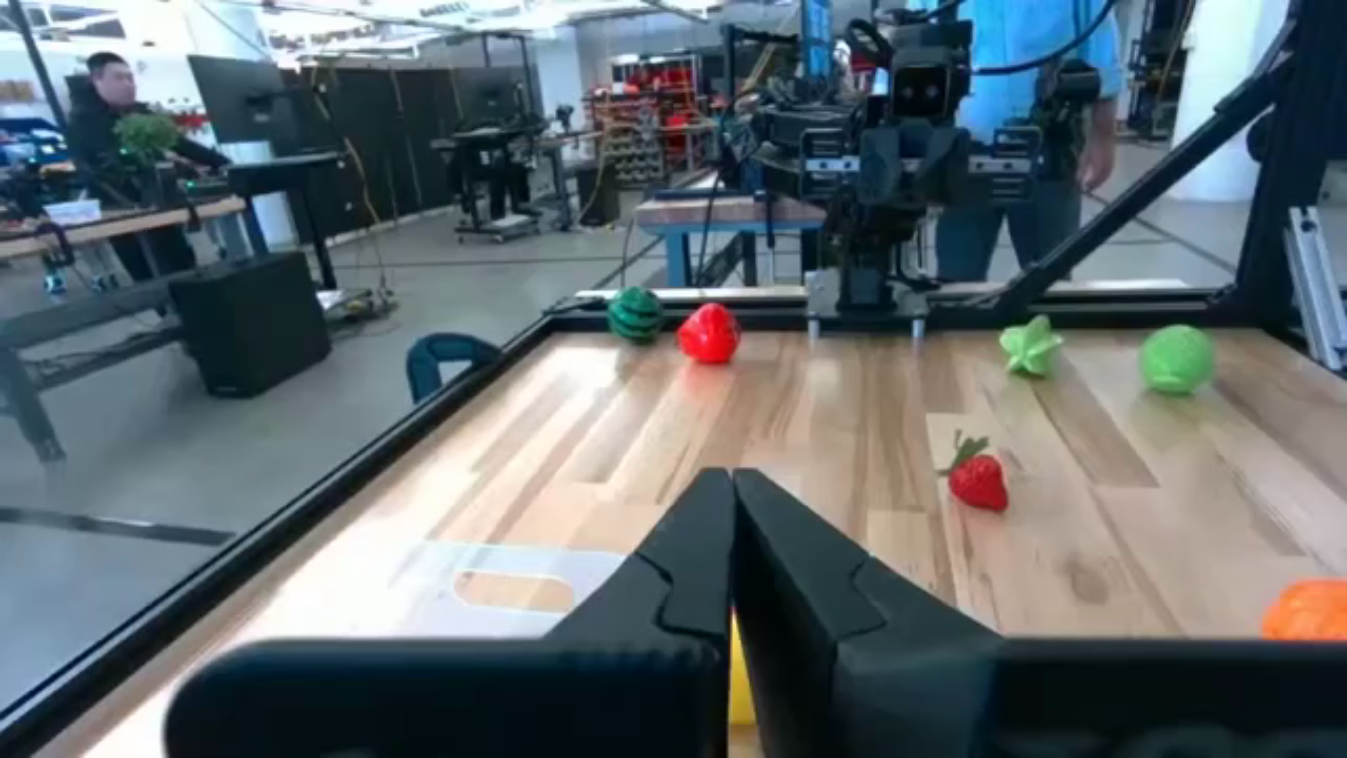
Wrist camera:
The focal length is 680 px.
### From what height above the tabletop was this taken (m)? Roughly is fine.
0.23 meters

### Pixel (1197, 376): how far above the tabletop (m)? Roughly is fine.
0.02 meters

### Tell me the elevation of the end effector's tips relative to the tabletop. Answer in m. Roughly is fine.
0.17 meters

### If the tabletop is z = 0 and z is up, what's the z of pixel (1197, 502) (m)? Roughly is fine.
0.00 meters

